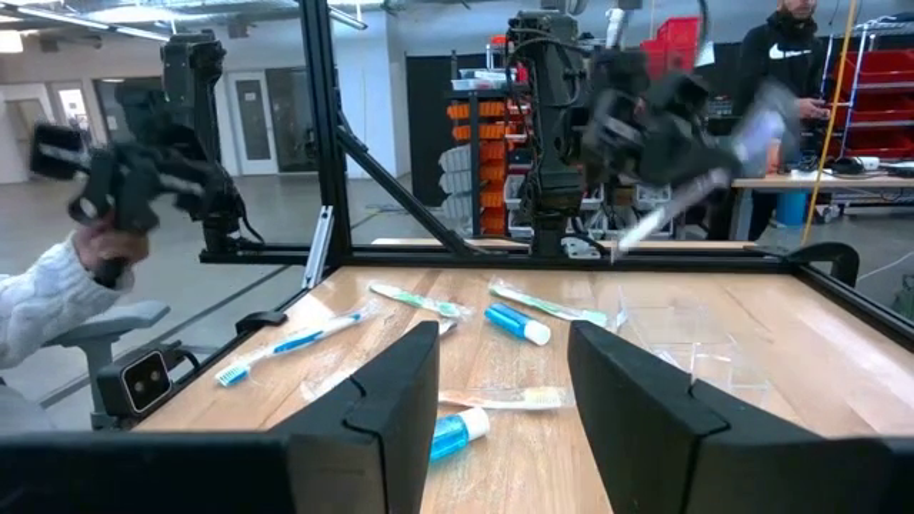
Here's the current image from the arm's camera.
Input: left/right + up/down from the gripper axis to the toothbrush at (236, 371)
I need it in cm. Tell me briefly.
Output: Move 23.5 centimeters left and 21.2 centimeters down.
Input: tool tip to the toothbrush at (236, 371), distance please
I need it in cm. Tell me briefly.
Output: Roughly 43.3 centimeters.
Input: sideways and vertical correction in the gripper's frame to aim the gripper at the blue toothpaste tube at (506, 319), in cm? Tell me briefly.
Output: Shift 4.4 centimeters right and 20.1 centimeters down.
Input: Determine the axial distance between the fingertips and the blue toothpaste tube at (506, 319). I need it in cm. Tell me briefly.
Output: Around 38.9 centimeters to go.
